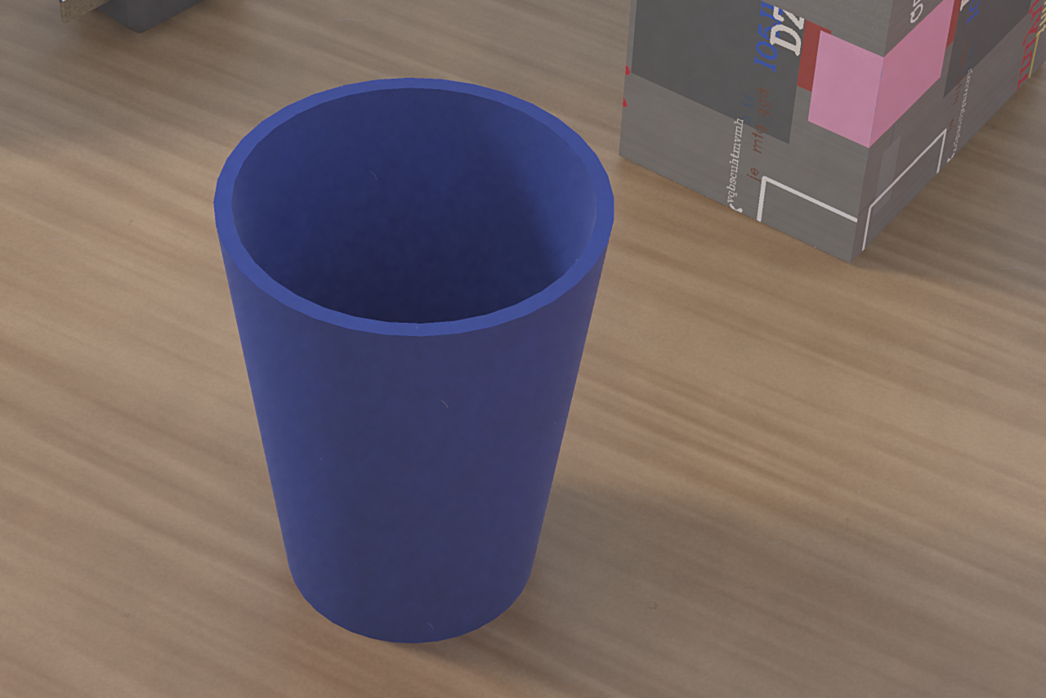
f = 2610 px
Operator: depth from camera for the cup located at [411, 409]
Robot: About 43.4 cm.
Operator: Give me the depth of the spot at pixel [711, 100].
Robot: About 56.7 cm.
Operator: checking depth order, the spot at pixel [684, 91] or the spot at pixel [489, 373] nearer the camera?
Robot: The spot at pixel [489, 373].
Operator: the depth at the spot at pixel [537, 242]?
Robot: About 47.4 cm.
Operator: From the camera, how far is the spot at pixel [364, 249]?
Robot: About 48.6 cm.
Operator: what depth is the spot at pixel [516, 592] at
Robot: About 49.4 cm.
